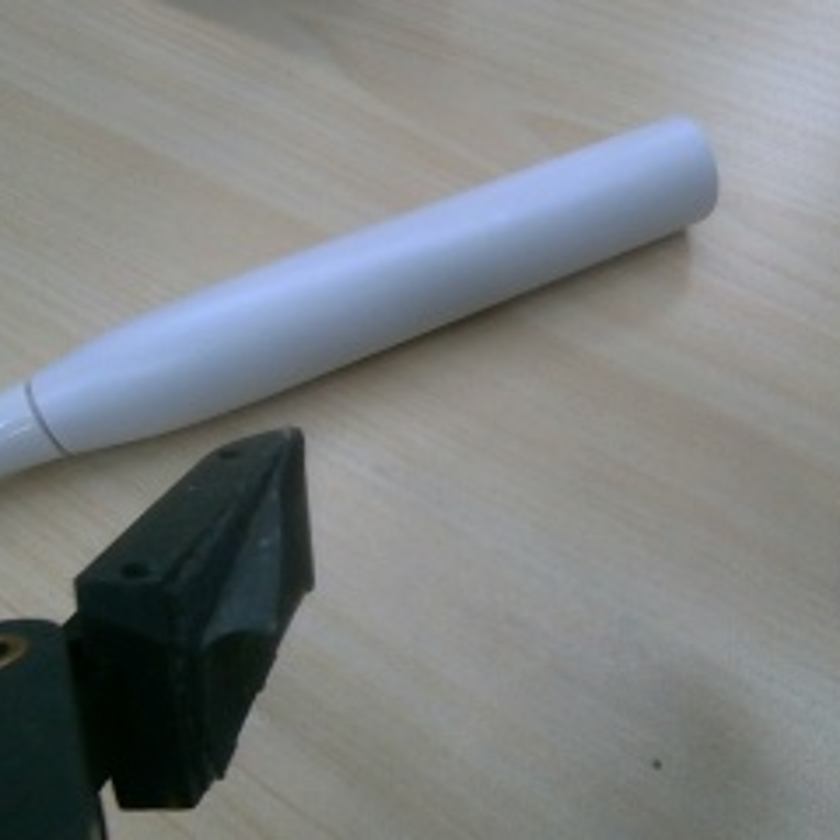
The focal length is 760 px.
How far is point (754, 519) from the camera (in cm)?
15.2
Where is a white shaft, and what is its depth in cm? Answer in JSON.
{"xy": [355, 295], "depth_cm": 15.6}
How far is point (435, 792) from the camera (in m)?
0.124
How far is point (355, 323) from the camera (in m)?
0.158
